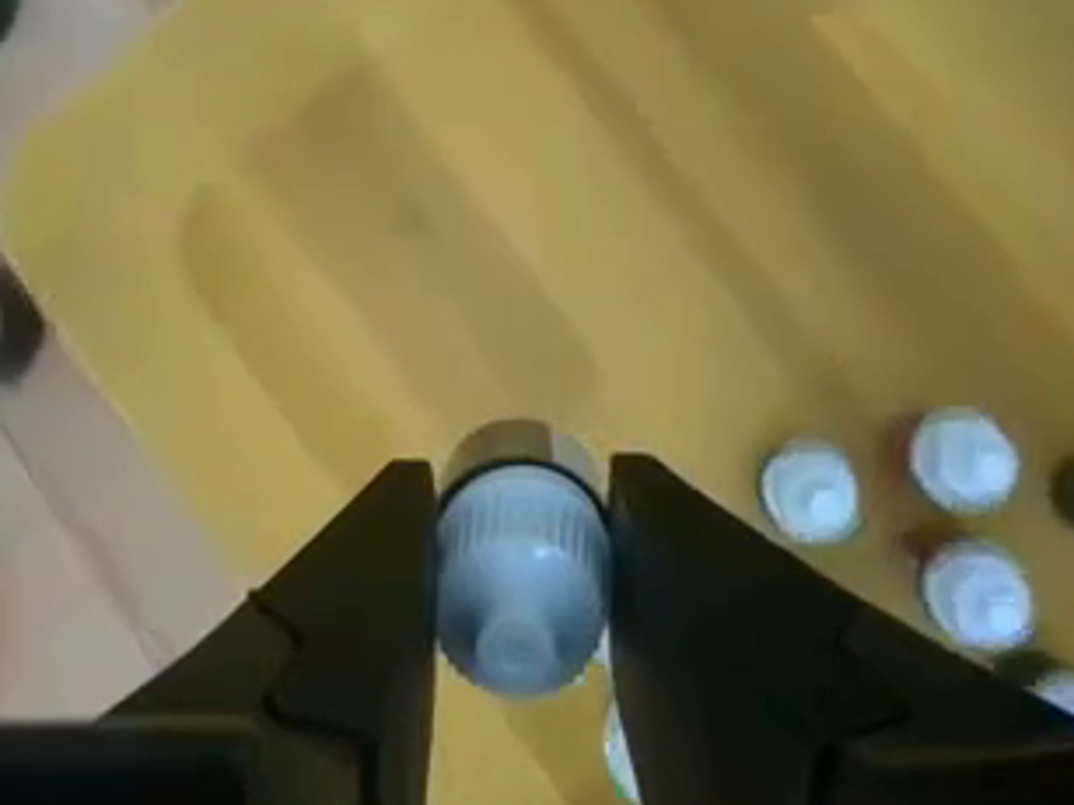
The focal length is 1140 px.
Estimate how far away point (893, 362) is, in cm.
25.4
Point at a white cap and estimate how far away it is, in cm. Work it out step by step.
Location: (960, 446)
Endpoints: (922, 420), (1001, 500)
Size in the image = √((1001 - 922)² + (500 - 420)²) = 112 px
Physical size ≈ 2.0 cm
Depth = focal length · physical size / size in the image = 1140 · 2.0 / 112 = 20.4 cm
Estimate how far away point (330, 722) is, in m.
0.06
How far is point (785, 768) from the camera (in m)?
0.07
